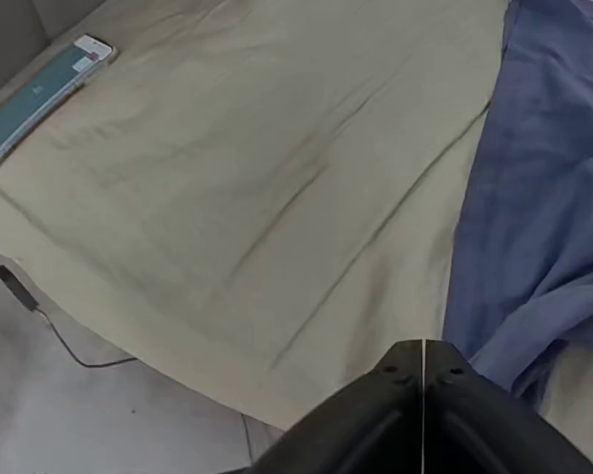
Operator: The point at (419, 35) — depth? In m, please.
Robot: Estimated at 0.331 m.
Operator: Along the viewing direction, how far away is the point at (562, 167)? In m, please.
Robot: I'd estimate 0.233 m.
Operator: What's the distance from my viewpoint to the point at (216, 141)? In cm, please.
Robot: About 28.9 cm from the camera.
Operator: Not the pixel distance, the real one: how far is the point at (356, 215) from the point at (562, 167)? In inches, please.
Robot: Looks like 5.7 in.
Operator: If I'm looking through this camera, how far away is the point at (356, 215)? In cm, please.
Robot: Roughly 24.1 cm.
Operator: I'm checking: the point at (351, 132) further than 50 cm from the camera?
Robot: No.
